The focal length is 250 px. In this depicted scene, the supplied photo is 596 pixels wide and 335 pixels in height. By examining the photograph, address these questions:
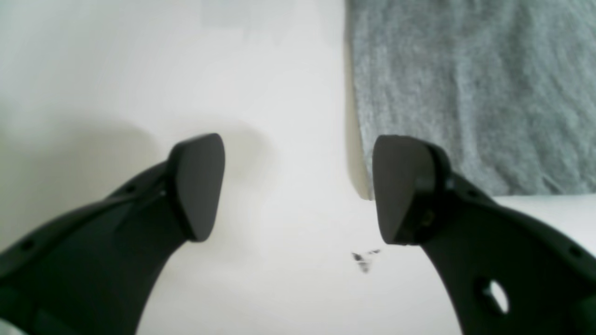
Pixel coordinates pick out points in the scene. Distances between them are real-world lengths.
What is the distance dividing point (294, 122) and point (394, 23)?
9.9 centimetres

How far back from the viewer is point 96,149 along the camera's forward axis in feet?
0.62

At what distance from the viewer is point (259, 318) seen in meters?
0.17

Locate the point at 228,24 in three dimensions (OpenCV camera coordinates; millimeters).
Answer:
(-55, -108, 187)

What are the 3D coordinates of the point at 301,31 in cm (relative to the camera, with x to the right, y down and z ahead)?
(-0.1, -10.0, 18.2)

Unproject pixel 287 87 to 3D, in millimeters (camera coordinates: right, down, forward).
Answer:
(-11, -59, 179)

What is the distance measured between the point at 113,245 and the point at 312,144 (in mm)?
130

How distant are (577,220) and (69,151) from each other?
35.8 centimetres

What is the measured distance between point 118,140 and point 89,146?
0.02 meters

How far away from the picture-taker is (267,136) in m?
0.18

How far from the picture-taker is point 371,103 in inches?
6.78

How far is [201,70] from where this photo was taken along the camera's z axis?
0.19 meters

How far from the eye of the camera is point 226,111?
0.18 metres

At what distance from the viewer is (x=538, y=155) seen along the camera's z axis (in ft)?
0.54

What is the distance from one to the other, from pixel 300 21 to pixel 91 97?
0.551 ft

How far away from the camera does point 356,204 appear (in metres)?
0.17

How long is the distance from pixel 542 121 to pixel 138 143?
0.28 meters

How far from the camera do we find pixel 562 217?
16.0cm
